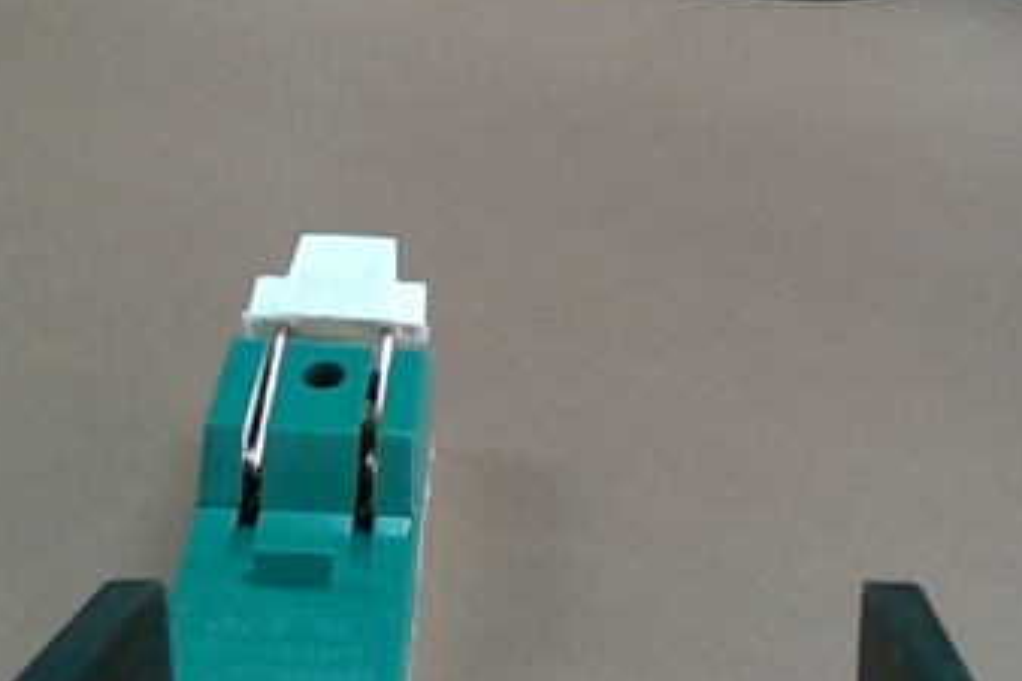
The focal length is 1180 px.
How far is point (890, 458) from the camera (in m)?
0.310
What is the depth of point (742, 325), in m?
0.350
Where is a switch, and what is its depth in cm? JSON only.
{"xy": [309, 631], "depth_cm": 20.7}
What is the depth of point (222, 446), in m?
0.225
